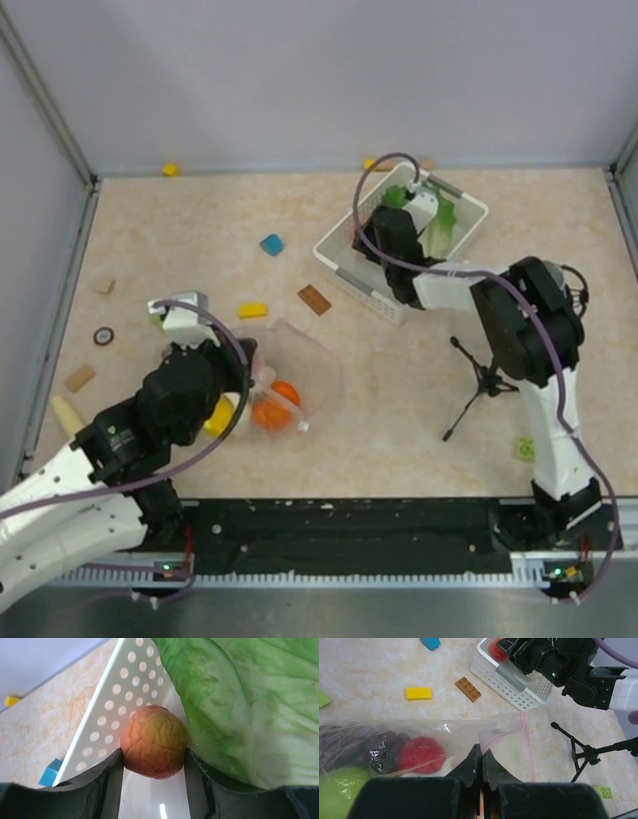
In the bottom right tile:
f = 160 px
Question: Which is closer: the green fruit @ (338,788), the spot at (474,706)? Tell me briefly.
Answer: Looks like the green fruit @ (338,788).

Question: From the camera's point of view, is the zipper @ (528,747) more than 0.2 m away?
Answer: yes

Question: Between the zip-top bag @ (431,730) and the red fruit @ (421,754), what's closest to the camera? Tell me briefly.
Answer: That's the red fruit.

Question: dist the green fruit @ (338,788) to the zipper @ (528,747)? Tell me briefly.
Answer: About 0.378 m, straight-line.

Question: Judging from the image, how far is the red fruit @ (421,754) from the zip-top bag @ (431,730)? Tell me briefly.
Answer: Estimated: 0.072 m.

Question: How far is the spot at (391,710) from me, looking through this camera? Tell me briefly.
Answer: 0.323 m or so.

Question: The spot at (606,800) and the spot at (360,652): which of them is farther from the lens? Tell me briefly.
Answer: The spot at (606,800) is further away.

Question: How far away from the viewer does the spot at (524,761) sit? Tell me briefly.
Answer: Depth: 0.404 m.

